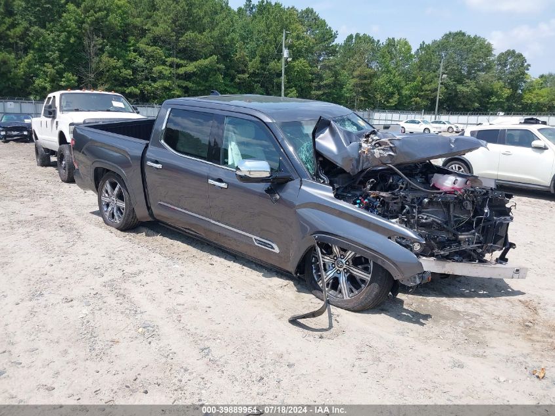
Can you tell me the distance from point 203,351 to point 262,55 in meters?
58.9

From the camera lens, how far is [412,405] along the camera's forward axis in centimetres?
303

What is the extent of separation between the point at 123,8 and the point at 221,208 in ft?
176

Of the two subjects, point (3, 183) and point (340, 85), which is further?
point (340, 85)

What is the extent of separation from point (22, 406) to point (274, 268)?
8.44 ft

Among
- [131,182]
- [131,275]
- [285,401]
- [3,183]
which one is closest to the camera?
[285,401]

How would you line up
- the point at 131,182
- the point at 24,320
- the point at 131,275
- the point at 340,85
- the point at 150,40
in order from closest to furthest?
the point at 24,320, the point at 131,275, the point at 131,182, the point at 150,40, the point at 340,85

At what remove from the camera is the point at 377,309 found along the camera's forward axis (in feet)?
14.5

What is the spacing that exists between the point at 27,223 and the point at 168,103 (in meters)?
3.24

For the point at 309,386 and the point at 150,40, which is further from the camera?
the point at 150,40

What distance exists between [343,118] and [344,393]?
347 cm

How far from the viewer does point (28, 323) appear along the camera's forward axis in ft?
13.3

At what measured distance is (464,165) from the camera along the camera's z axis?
11308 millimetres

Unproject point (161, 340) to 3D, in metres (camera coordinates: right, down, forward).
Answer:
(-0.98, 1.12, 3.83)

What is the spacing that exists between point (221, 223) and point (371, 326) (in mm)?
1995

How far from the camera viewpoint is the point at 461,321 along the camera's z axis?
426cm

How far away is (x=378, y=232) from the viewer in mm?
4009

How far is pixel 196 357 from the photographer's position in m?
3.58

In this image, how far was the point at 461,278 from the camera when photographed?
17.6 feet

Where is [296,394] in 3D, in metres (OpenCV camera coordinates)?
(0.13, 1.30, 3.14)

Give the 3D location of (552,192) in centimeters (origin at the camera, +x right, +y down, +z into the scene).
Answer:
(611, -35, 1005)

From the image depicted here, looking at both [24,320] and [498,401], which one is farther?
[24,320]

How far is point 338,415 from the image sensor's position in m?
2.95
